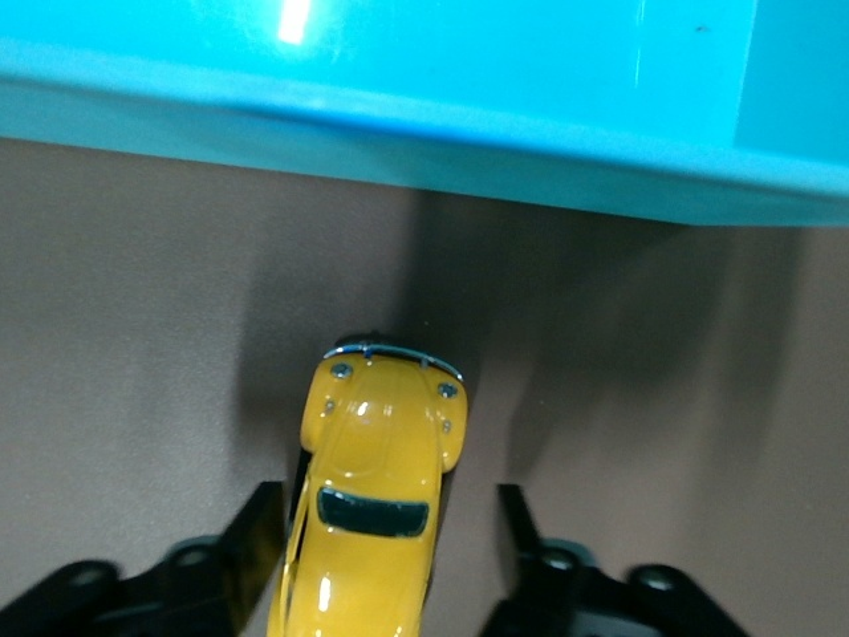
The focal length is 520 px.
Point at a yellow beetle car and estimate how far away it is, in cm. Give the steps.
Position in the image: (388, 405)
Edges: (303, 486), (439, 509)
Span in the image = √((439 - 303)² + (509 - 486)²) = 138 px
Physical span ≈ 3.7 cm
Depth = focal length · physical span / span in the image = 520 · 3.7 / 138 = 13.9 cm
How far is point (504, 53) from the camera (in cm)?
15.8
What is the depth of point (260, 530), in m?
0.135
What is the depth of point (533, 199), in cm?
15.2
